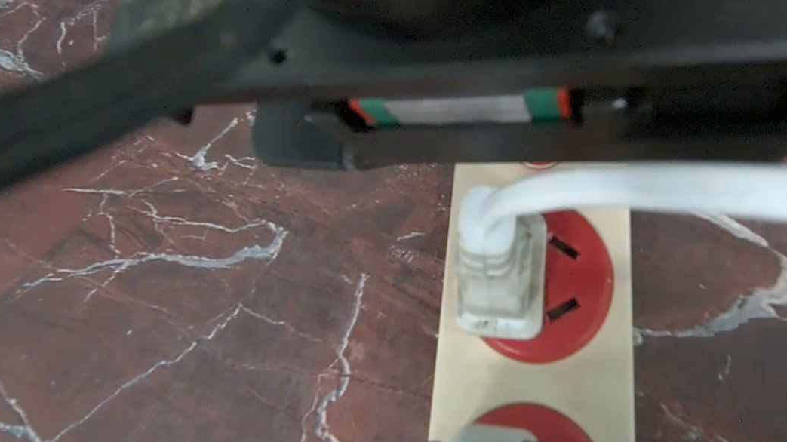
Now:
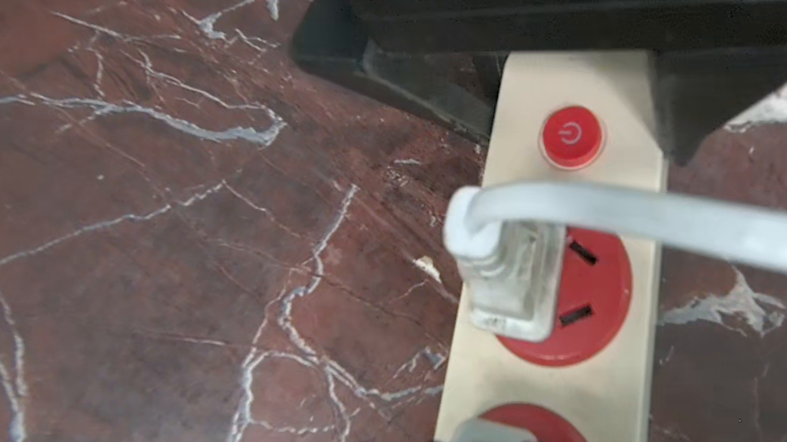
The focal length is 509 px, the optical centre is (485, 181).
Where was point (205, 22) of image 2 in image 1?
[197, 156]
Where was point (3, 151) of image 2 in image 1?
[41, 331]
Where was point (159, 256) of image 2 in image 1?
[194, 395]
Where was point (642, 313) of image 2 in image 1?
moved
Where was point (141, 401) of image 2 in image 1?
out of view
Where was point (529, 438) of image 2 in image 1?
on the gripper
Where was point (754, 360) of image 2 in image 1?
out of view
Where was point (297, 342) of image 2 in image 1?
out of view
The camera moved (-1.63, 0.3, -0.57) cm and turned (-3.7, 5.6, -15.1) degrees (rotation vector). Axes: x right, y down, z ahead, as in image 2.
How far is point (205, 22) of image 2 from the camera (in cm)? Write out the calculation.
In image 1: (197, 156)
Lens distortion: small, but non-square pixels can throw off triangulation
Depth by eye ≈ 17.5 cm
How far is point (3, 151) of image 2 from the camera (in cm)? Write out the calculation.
In image 1: (41, 331)
Lens distortion: small, but non-square pixels can throw off triangulation
Depth by eye ≈ 15.8 cm
